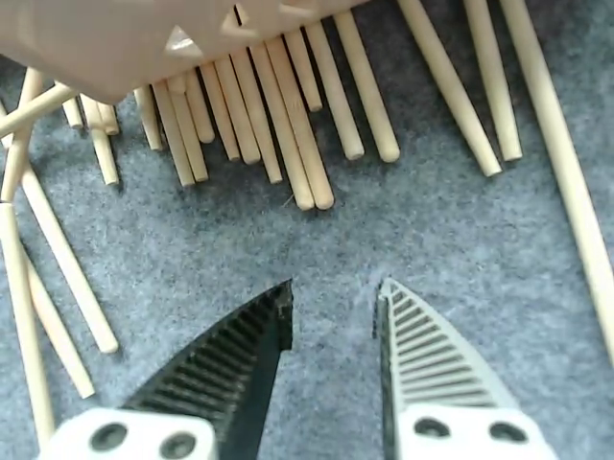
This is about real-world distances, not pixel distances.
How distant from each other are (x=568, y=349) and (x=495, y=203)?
44 mm

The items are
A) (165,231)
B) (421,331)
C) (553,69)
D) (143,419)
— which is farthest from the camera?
(165,231)

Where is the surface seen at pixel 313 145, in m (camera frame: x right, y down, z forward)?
(0.002, -0.026, 0.133)

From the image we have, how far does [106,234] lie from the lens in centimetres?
15.0

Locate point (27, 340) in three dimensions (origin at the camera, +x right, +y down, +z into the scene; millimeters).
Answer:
(-99, 39, 153)

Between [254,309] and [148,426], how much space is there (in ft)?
0.154

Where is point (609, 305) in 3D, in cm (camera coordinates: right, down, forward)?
(7.9, 2.0, 11.3)

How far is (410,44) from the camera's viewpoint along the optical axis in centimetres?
13.3

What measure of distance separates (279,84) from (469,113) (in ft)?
0.190

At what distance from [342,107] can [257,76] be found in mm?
31

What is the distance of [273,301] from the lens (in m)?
0.121

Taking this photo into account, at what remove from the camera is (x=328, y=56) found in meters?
0.135

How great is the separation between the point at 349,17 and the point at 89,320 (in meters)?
0.131

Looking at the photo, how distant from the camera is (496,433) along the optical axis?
0.075 metres

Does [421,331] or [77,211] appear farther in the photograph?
[77,211]

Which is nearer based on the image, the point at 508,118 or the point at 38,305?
the point at 508,118

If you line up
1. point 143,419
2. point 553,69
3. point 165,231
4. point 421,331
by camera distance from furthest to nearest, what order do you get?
point 165,231 → point 553,69 → point 421,331 → point 143,419

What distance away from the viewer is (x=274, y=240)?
0.459ft

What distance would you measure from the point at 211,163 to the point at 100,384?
86mm

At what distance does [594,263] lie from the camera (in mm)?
114

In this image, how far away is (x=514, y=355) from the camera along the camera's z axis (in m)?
0.122

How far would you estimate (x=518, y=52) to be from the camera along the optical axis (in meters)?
0.123
